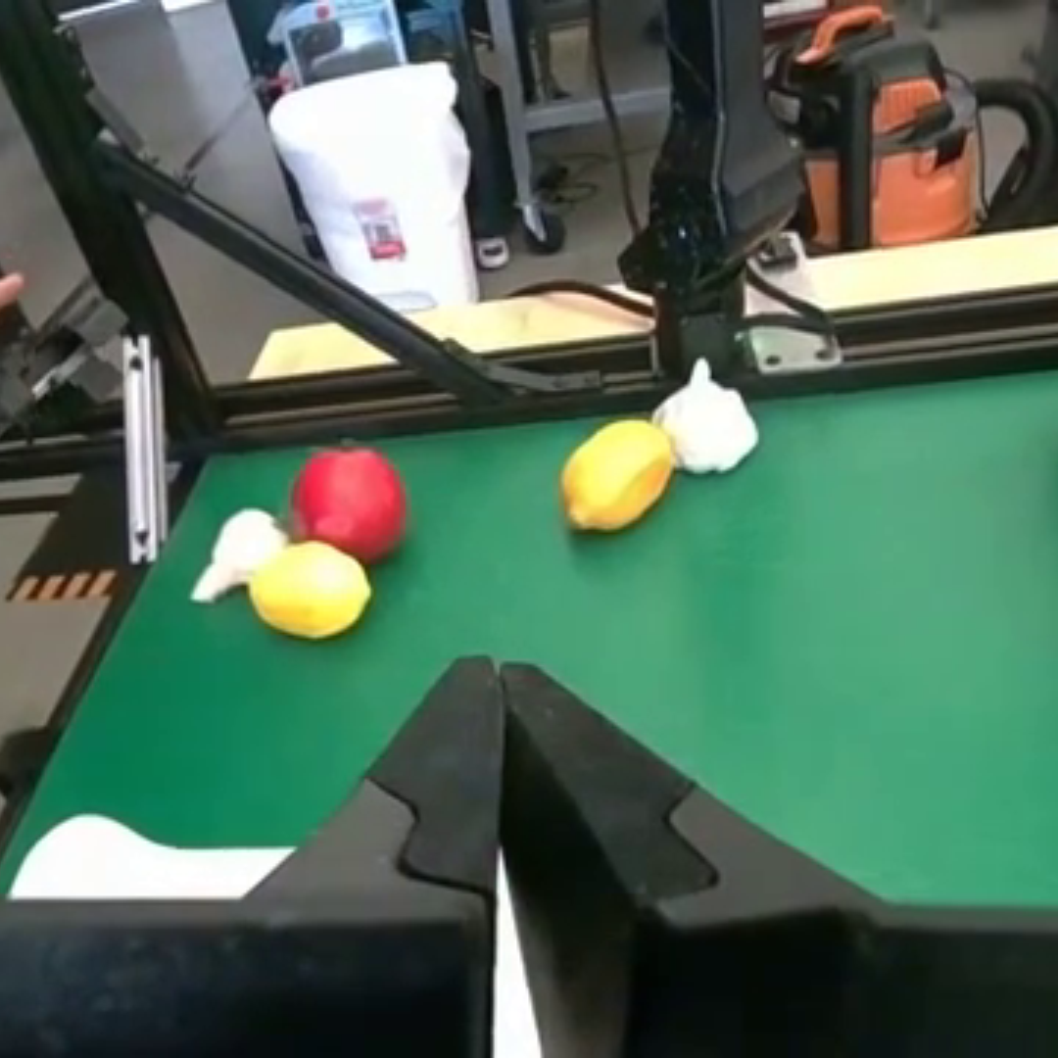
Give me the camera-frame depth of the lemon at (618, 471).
About 52.5 cm from the camera.
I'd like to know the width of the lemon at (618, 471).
6.0 cm wide.
